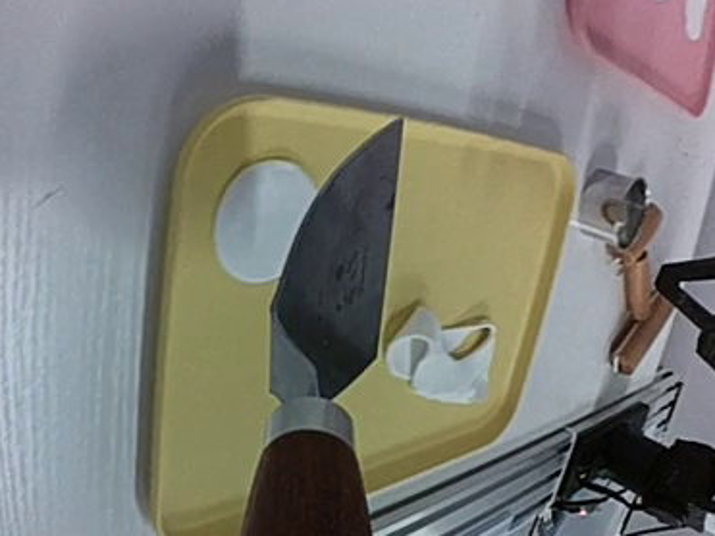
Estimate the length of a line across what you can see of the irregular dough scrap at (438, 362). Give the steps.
Actual size ≈ 4.5 cm
Edges: (430, 400), (446, 331)
Size in the image = sqrt((446 - 430)^2 + (400 - 331)^2) = 71 px
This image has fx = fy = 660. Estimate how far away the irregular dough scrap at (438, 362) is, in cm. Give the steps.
Depth = focal length * actual size / size in the image = 660 * 4.5 / 71 = 41.8 cm
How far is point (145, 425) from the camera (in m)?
0.283
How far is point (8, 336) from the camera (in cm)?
22.5
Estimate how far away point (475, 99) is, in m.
0.341
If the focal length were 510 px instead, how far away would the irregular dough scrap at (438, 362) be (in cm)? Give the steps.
Depth = focal length * actual size / size in the image = 510 * 4.5 / 71 = 32.3 cm
